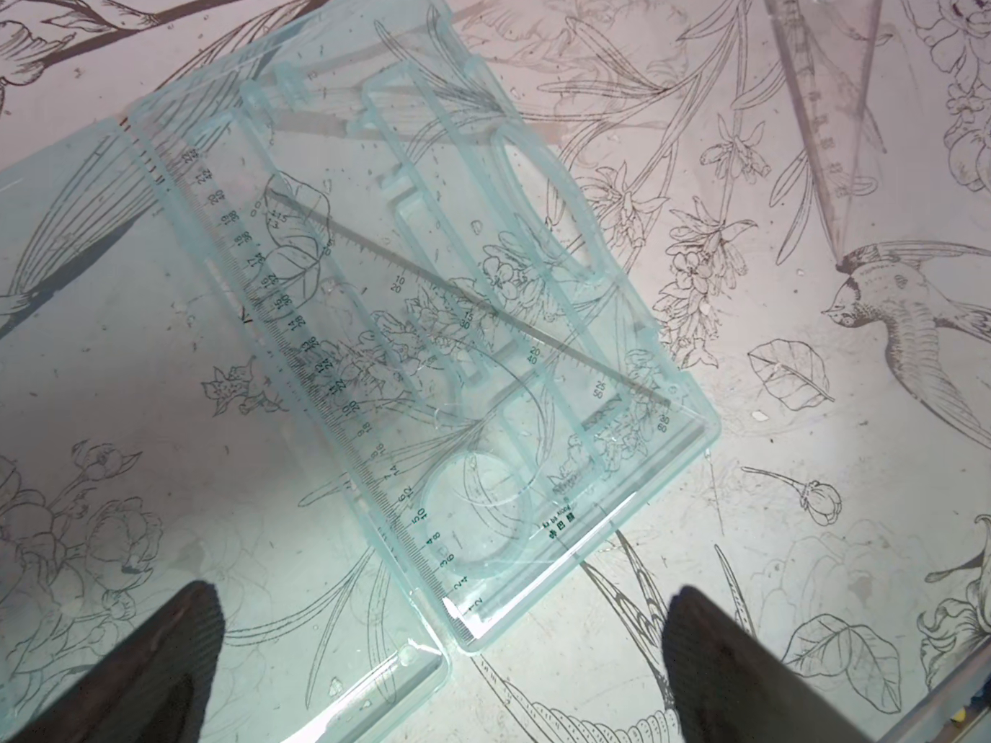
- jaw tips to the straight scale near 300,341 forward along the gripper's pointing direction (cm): 12.3
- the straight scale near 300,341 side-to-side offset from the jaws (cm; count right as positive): -6.3
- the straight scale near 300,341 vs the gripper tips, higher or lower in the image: higher
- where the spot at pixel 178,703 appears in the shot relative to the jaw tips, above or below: below
